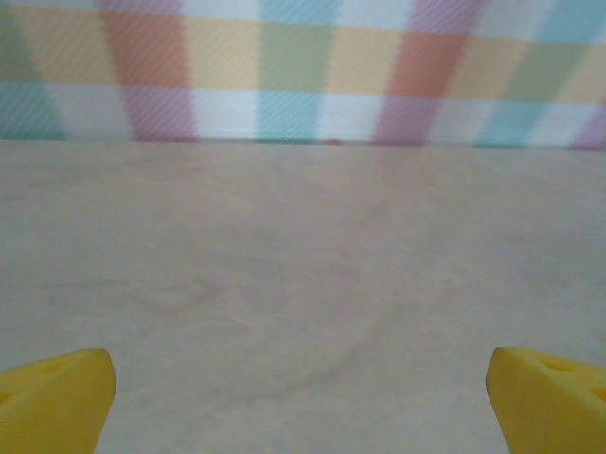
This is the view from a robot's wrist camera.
How far does the point at 454,232 lie from the point of view of this shot? Measure in meters. Tell me briefly. About 0.476 meters from the camera.
What's the depth to the point at 587,389? Measure in meters. Tell me briefly. 0.071 meters or so.
Along the viewing direction, how far away is the point at 22,287? Measure in meters. Tell me briefly. 0.367 meters or so.
Let me know the depth of the point at 140,384. Measure in meters. Tell me briefly. Its depth is about 0.323 meters.
For this image, determine the depth of the point at 80,88. Measure in meters. Tell me briefly. Its depth is about 0.463 meters.
